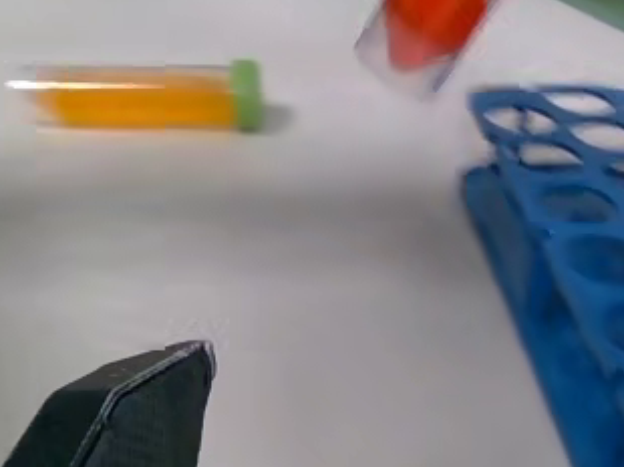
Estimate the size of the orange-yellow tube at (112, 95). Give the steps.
True size ~ 11.2 cm
Edge pixels: (29, 95), (262, 95)
Size in pixels = 262 - 29 = 233 px
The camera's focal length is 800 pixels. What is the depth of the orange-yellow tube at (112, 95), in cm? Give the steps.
Distance = focal length * true size / size in pixels = 800 * 11.2 / 233 = 38.5 cm
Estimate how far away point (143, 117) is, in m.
0.392
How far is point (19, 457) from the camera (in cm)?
6.7
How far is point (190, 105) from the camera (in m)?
0.391
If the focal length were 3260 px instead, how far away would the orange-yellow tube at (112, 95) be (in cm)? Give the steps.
Distance = focal length * true size / size in pixels = 3260 * 11.2 / 233 = 156.7 cm
